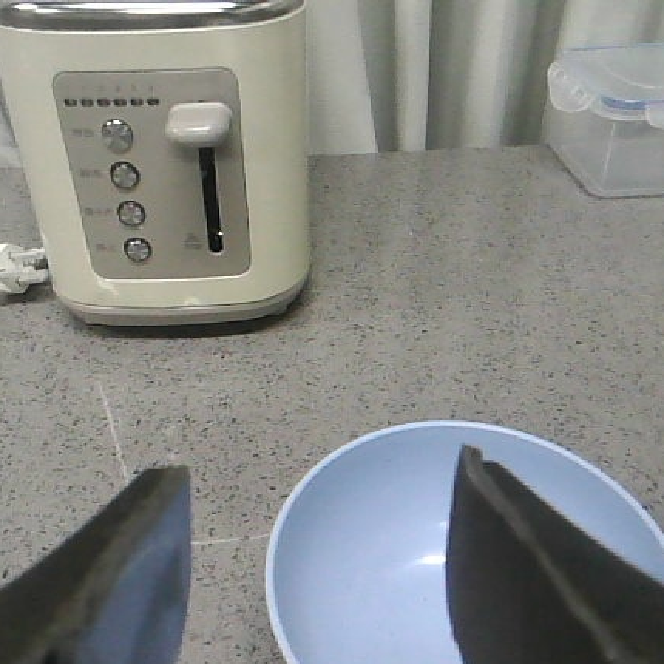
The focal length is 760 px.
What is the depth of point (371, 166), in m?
0.626
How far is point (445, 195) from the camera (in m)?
0.580
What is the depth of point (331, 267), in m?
0.498
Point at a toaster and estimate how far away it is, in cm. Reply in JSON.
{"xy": [156, 115], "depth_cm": 35.0}
